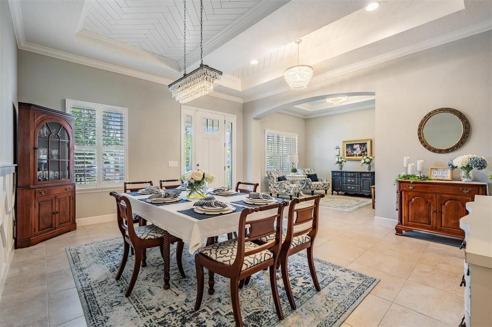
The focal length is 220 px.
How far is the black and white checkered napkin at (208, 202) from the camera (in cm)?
190.8
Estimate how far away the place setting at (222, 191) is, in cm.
290.4
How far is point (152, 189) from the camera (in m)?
2.904
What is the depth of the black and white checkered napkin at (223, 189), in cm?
299.6
